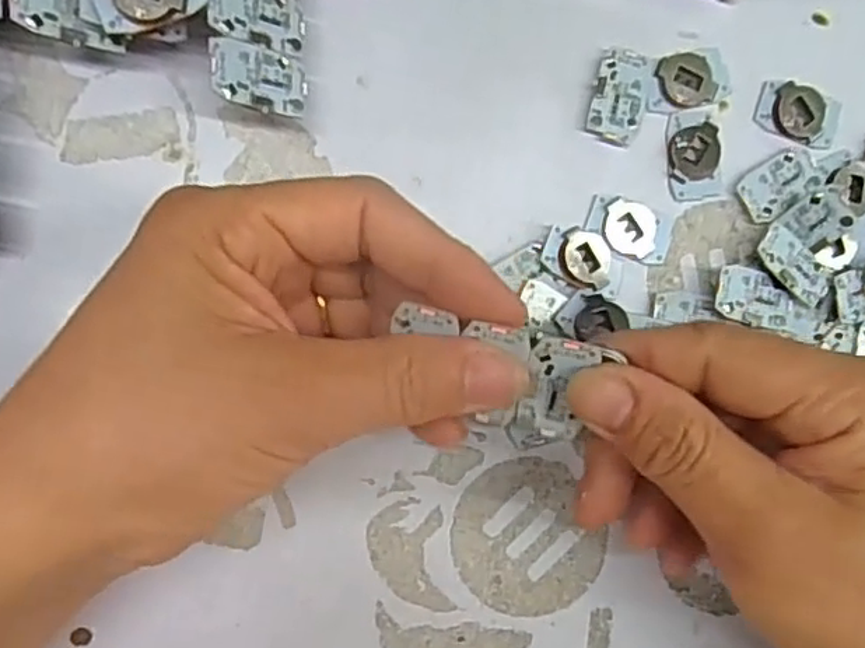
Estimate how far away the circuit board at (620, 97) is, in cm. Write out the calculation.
Opposite edges: (632, 51), (610, 144)
Real size: about 3.2 cm
Size in the image = sqrt((632 - 610)^2 + (144 - 51)^2) = 96 px
Focal length: about 790 px
Distance = focal length * real size / size in the image = 790 * 3.2 / 96 = 26.3 cm
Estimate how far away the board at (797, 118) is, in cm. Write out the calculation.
Opposite edges: (757, 100), (838, 125)
Real size: about 3.0 cm
Size in the image = sqrt((838 - 757)^2 + (125 - 100)^2) = 85 px
Distance = focal length * real size / size in the image = 790 * 3.0 / 85 = 27.9 cm
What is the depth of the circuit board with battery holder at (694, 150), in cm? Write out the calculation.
Opposite edges: (694, 109), (696, 201)
Real size: about 3.2 cm
Size in the image = sqrt((696 - 694)^2 + (201 - 109)^2) = 92 px
Distance = focal length * real size / size in the image = 790 * 3.2 / 92 = 27.5 cm
